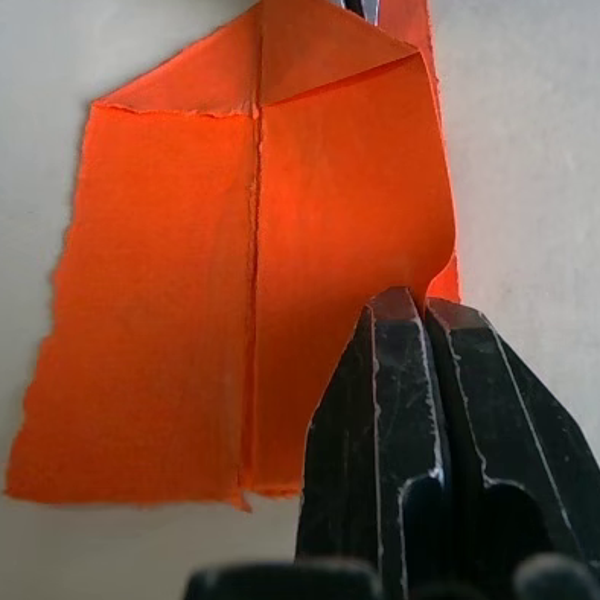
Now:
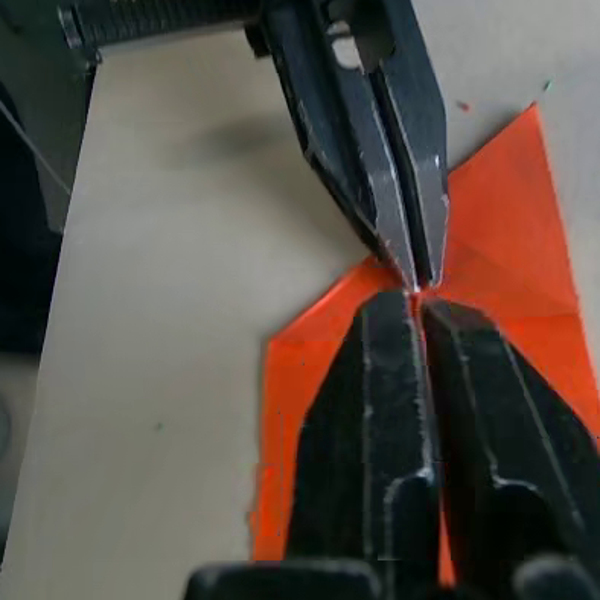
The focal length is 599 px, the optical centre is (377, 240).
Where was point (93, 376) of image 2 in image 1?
out of view
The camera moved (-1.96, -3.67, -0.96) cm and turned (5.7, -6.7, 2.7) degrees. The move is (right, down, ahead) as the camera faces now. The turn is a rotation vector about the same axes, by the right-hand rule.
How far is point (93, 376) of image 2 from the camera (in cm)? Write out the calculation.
In image 1: out of view, so can't triangulate
Estimated depth: about 13.6 cm
